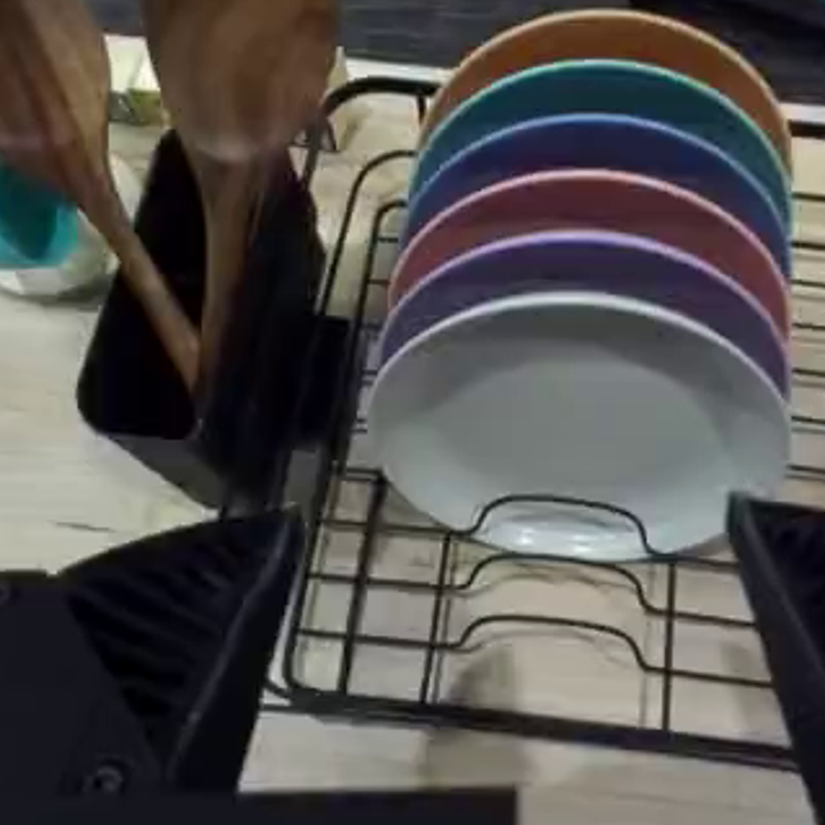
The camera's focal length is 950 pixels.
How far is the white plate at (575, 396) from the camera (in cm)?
38.8
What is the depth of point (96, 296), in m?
0.523
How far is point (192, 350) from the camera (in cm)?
40.2
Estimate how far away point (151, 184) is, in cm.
39.9
